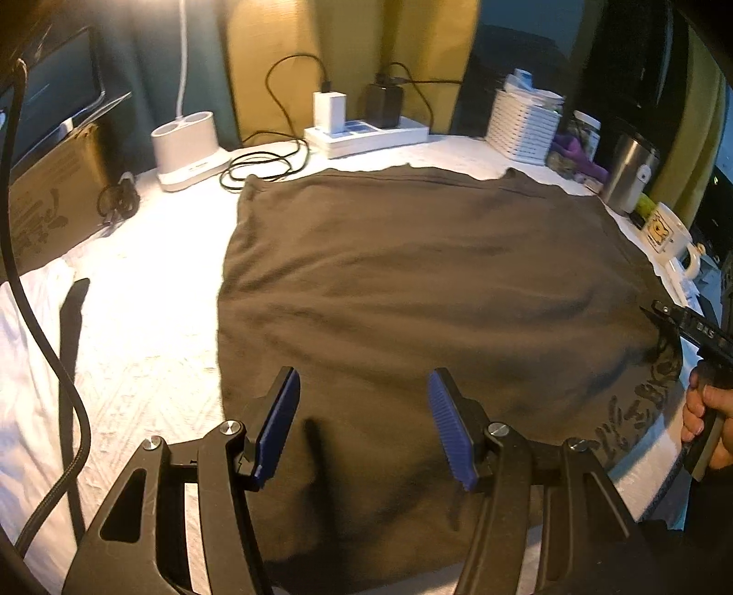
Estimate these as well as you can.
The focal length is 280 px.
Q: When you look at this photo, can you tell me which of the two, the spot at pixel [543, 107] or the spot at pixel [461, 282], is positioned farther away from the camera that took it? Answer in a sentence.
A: Depth comparison of the spot at pixel [543, 107] and the spot at pixel [461, 282]: the farther is the spot at pixel [543, 107].
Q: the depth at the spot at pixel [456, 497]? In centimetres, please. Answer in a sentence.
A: Judging by eye, the spot at pixel [456, 497] is 11.0 cm from the camera.
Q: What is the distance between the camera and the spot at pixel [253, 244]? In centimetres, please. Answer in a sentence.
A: The distance between the camera and the spot at pixel [253, 244] comes out to 21.3 cm.
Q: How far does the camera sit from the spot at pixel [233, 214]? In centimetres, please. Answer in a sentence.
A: From where the picture was taken, the spot at pixel [233, 214] is about 24.8 cm away.
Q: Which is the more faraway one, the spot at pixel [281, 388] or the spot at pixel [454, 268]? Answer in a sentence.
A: In this photo, of the spot at pixel [281, 388] and the spot at pixel [454, 268], the more distant one is the spot at pixel [454, 268].
